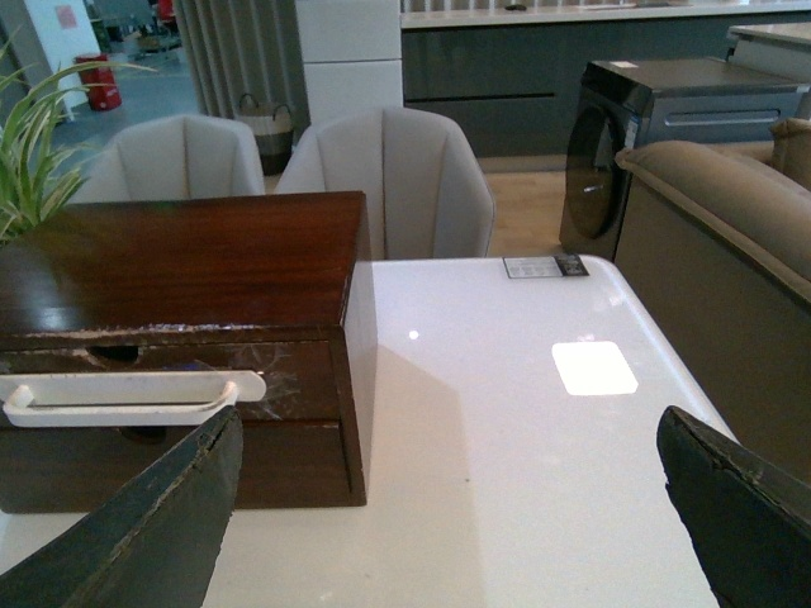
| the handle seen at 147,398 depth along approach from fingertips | 22.2 cm |
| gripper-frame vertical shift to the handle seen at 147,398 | down: 18.1 cm |
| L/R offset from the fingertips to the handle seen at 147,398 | left: 20.6 cm |
